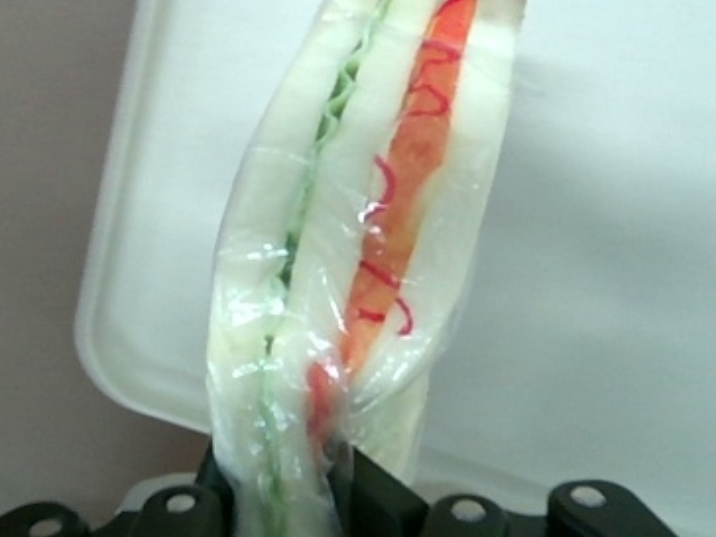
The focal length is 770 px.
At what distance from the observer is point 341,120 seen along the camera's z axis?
0.435ft

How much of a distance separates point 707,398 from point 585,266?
0.07 meters

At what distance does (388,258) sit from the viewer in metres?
0.13

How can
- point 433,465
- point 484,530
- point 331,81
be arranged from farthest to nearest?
point 433,465 → point 331,81 → point 484,530

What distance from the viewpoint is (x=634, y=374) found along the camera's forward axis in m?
0.31

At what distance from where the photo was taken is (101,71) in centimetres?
28.8

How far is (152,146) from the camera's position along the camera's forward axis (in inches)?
11.55

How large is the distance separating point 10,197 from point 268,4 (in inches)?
5.34

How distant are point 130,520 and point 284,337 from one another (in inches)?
1.39

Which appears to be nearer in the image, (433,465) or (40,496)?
(433,465)

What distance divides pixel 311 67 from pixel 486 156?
3.6 cm

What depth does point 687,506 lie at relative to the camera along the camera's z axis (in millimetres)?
323

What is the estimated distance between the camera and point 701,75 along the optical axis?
0.868ft

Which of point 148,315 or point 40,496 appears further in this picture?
point 40,496

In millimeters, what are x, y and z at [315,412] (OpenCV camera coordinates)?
(-7, 23, 125)

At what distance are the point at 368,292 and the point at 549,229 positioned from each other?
17.8 cm

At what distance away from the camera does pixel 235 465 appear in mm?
126

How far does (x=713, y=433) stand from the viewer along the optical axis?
311mm

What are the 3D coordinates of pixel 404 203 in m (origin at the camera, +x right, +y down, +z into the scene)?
(0.008, -0.011, 0.129)

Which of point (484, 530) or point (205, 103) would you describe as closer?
point (484, 530)

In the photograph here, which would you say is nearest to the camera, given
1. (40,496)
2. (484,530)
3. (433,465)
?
(484,530)

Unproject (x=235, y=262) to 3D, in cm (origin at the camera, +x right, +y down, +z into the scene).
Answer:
(-2.1, -0.1, 12.9)

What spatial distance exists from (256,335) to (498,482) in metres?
0.23
